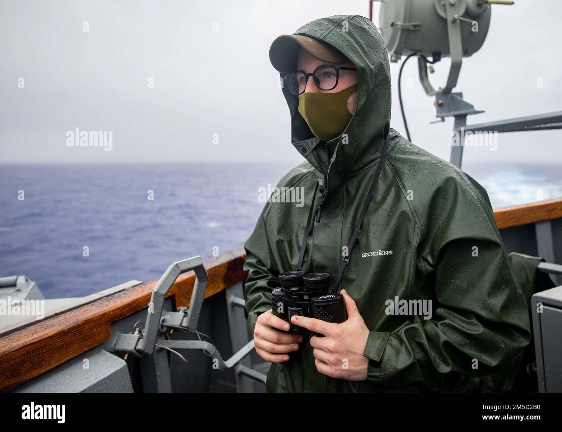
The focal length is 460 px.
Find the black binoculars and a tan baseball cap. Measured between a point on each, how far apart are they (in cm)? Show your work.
Black binoculars: at (306, 301), depth ≈ 79.8 cm
Tan baseball cap: at (292, 48), depth ≈ 94.1 cm
Offset across the image ≈ 49.0 cm
Depth offset = 94.1 − 79.8 = 14.3 cm
Total distance = √(offset across the image² + depth offset²) = √(49.0² + 14.3²) = 51.0 cm
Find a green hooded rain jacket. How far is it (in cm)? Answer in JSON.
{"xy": [401, 226], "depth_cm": 78.0}
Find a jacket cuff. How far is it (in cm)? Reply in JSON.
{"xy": [375, 354], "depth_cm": 73.2}
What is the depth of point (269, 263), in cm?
97.6
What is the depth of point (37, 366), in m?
0.851
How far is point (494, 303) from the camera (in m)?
0.705
